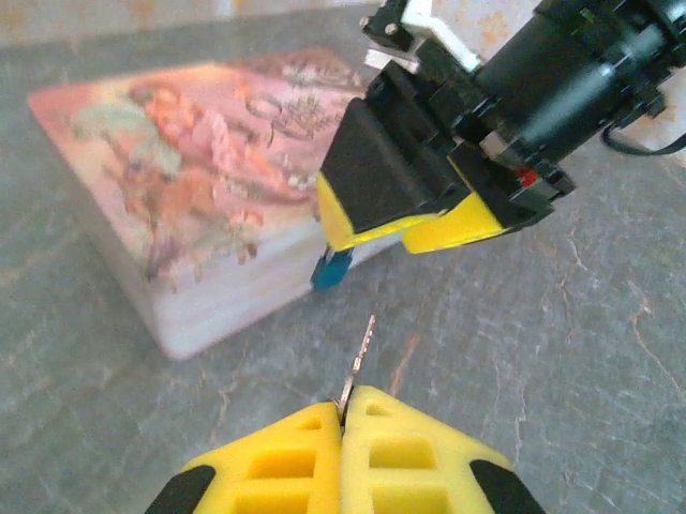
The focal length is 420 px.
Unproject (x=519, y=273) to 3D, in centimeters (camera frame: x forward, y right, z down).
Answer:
(36.6, 15.8, 1.4)

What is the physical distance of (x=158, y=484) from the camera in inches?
8.27

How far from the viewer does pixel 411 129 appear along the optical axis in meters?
0.170

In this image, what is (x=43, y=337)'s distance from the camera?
24.7cm

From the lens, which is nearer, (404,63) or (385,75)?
(385,75)

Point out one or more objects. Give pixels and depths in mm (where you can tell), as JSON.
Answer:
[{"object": "key", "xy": [358, 358]}, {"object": "padlock", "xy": [329, 269], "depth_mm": 284}]

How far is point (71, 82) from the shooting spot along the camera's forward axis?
16.63 inches

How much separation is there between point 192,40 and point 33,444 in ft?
1.631

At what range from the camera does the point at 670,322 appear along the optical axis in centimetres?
36.2

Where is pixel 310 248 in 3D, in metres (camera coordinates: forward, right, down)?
(0.258, -0.017, -0.006)

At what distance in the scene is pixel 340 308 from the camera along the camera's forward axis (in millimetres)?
303

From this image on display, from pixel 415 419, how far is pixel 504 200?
0.497 ft

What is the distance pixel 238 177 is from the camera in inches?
9.71

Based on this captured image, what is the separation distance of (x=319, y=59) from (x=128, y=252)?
0.260 m

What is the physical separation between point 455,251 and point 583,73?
0.726ft

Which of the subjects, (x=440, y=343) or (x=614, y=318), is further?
(x=614, y=318)

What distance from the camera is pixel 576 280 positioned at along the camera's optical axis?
14.77 inches

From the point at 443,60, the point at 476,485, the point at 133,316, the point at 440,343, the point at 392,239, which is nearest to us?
the point at 476,485
